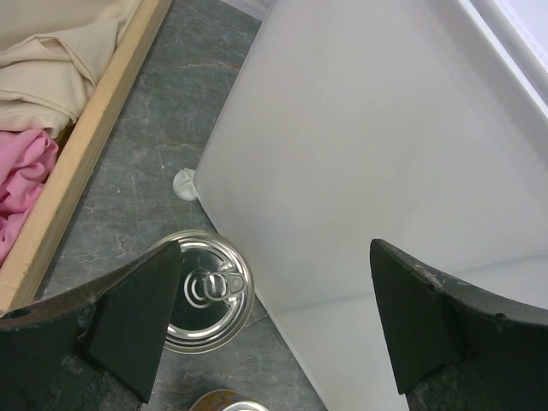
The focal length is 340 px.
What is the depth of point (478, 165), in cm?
13.0
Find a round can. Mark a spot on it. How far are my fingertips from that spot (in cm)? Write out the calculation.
Where the fingertips would meet: pixel (274, 248), depth ≈ 14.9 cm
Round can: pixel (216, 291), depth ≈ 24.1 cm
Forward = object depth − fingertip depth = 24.1 − 14.9 = 9.2 cm
Right of the fingertips ≈ -4.3 cm
Down from the fingertips ≈ 4.3 cm
Distance = √(forward² + right² + down²) = √(9.2² + (-4.3)² + 4.3²) = 11.0 cm
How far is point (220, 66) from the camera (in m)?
0.45
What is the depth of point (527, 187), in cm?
12.0
